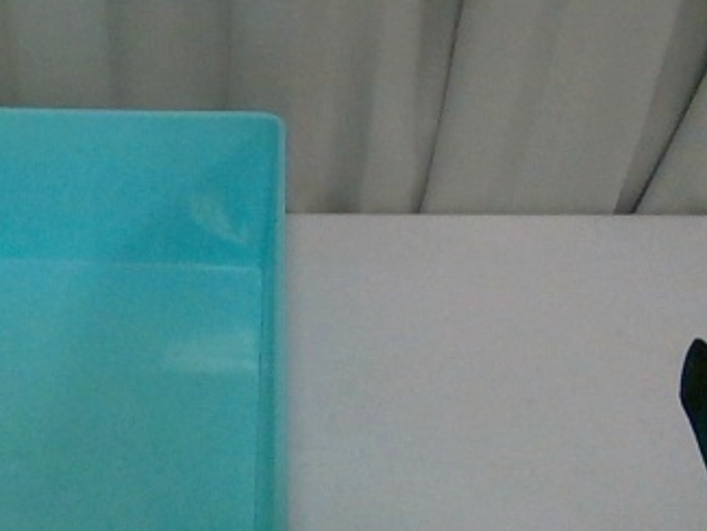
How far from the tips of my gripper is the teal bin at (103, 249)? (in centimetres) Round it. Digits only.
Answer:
42
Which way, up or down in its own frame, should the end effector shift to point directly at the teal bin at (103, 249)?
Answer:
down
